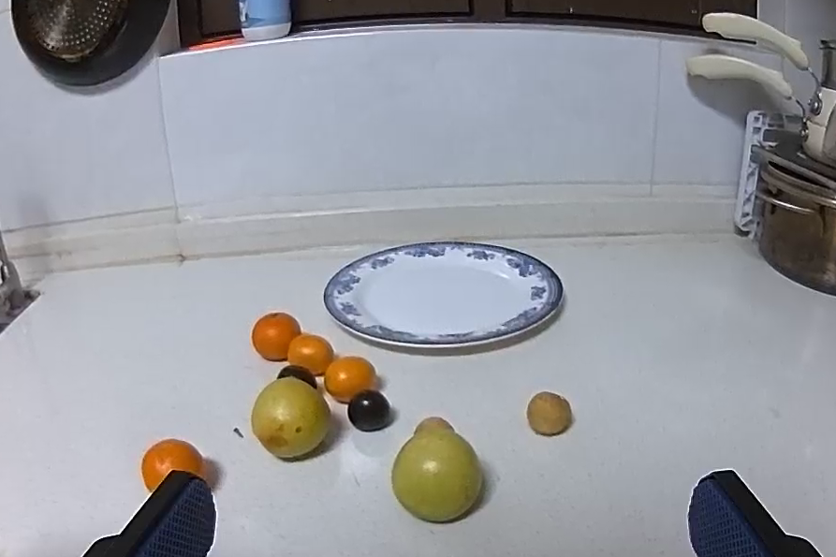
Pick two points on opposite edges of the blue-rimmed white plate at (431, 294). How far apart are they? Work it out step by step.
Physical size ≈ 21.6 cm
Edges: (324, 297), (563, 292)
Apparent size = √((563 - 324)² + (297 - 292)²) = 239 px
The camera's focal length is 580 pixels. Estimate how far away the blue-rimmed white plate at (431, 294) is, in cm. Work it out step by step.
Depth = focal length × physical size / apparent size = 580 × 21.6 / 239 = 52.4 cm
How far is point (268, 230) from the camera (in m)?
0.645
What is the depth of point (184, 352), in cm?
45.6
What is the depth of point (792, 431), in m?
0.346
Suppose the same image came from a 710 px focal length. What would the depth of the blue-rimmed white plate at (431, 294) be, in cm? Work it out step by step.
Depth = focal length × physical size / apparent size = 710 × 21.6 / 239 = 64.2 cm
